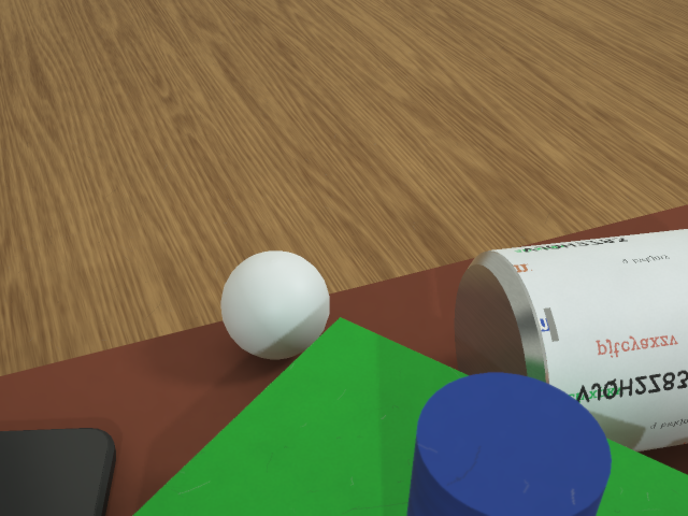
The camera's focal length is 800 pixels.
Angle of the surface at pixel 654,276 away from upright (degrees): 77
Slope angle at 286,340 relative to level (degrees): 89
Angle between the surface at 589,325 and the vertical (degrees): 55
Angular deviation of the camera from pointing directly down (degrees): 54
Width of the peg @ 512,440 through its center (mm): 28
